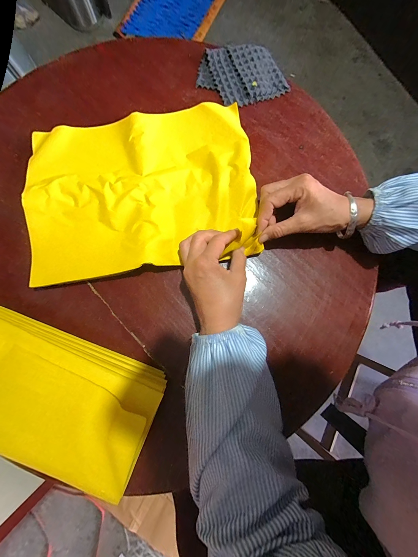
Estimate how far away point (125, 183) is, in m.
0.324
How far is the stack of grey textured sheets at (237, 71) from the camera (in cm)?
39.4
